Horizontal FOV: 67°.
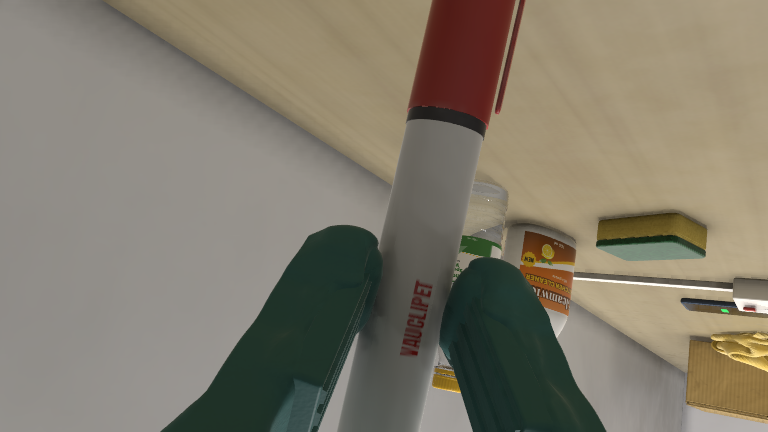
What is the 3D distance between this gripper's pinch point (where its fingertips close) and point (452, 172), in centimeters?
2.6

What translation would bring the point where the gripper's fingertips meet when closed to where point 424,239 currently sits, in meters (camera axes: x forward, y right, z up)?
(-0.007, 0.002, 0.010)

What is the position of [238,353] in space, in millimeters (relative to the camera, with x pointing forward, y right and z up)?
(85, -21, -20)

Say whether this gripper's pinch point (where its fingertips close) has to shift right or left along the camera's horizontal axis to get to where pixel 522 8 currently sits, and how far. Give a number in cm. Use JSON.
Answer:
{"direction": "right", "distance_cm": 2.4}

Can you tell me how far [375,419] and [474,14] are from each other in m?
0.08

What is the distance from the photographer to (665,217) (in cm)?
58.8

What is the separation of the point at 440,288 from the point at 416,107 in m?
0.04

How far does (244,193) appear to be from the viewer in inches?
20.16

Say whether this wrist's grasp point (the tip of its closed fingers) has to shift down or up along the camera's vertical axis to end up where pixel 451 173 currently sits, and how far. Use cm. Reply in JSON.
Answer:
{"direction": "up", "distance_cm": 2.3}

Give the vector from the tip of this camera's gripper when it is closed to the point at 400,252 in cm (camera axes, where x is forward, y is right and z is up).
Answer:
(-0.6, -0.2, 0.8)

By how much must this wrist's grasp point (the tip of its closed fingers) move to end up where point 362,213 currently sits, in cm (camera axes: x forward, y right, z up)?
(52.3, -3.0, 1.8)

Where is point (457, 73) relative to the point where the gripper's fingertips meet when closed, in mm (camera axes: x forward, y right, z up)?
(-5, 9, 44)

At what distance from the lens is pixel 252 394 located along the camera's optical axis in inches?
3.14

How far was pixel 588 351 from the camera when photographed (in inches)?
50.90

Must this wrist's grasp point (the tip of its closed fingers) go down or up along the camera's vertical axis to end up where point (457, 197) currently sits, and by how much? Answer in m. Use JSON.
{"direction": "up", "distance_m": 0.019}

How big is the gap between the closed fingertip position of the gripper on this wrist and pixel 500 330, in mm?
25

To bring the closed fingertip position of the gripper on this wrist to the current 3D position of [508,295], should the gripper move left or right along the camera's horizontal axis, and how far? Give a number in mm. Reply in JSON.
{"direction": "right", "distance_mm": 18}

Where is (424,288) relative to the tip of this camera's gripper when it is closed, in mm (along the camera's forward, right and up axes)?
(-7, 2, 0)

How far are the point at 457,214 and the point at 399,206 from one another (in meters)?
0.01

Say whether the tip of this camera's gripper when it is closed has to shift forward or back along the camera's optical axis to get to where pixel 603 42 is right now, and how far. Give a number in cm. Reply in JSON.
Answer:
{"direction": "forward", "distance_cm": 21.7}
